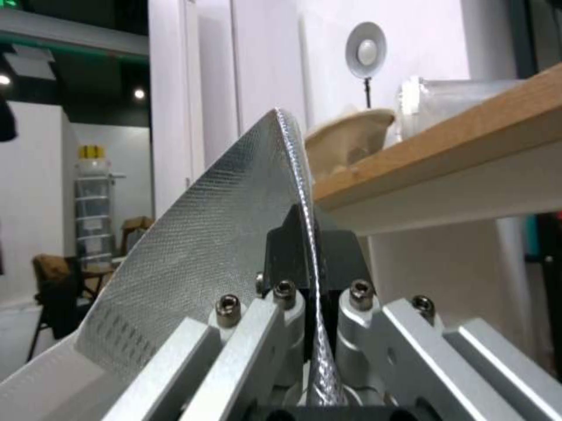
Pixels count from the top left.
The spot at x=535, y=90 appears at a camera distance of 0.18 m.
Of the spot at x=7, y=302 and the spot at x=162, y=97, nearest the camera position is the spot at x=162, y=97.
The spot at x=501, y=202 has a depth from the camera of 0.29 m.
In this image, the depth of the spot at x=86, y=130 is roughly 4.49 m.
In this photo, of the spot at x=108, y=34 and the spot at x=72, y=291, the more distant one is the spot at x=108, y=34.
